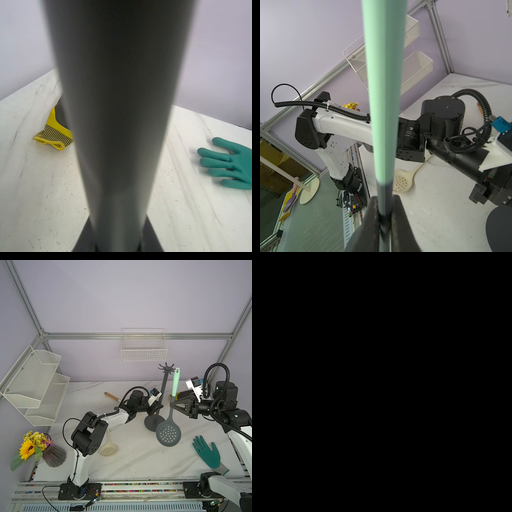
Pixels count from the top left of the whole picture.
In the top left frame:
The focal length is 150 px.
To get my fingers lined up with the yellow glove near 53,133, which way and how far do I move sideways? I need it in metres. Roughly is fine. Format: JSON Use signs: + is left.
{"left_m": 0.13}

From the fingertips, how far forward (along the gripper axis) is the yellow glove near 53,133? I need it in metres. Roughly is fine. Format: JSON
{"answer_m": 0.21}

